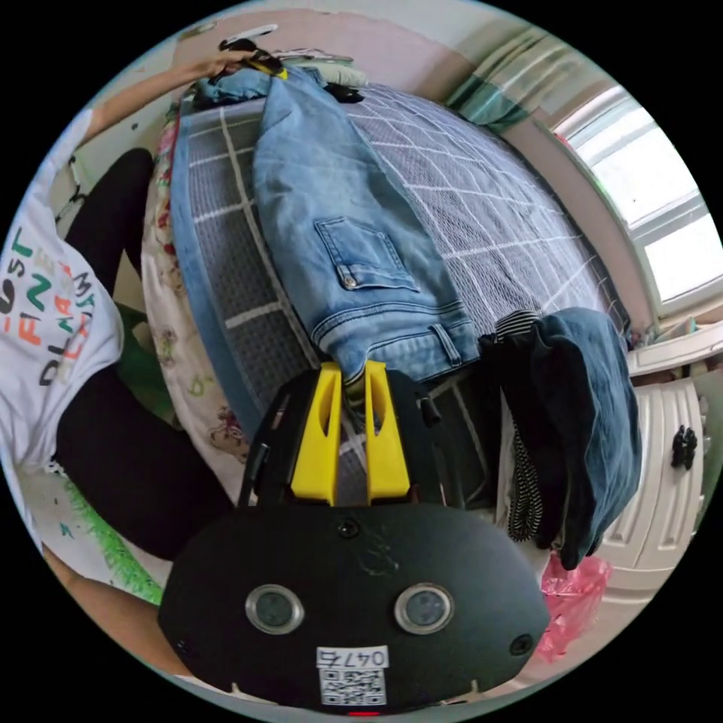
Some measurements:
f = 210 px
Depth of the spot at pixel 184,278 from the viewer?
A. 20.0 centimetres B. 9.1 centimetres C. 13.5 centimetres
A. 20.0 centimetres
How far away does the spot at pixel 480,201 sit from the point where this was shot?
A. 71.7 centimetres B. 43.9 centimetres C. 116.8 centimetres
B. 43.9 centimetres
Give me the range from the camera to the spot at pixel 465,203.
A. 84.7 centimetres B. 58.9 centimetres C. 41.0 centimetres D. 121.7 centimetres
C. 41.0 centimetres
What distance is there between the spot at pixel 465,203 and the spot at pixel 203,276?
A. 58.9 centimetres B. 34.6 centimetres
A. 58.9 centimetres
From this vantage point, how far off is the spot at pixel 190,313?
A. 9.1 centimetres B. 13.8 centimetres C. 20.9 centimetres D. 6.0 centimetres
C. 20.9 centimetres
